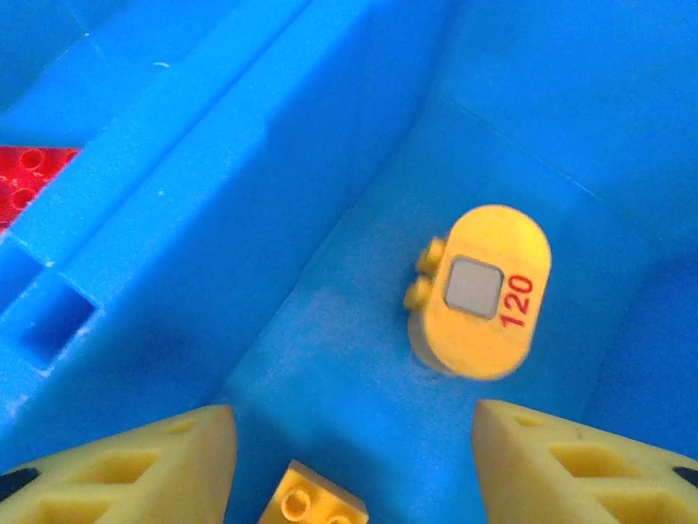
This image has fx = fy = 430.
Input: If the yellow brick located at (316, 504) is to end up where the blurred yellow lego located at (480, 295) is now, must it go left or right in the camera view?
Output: right
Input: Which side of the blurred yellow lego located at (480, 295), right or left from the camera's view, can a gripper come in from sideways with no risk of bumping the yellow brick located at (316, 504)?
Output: right
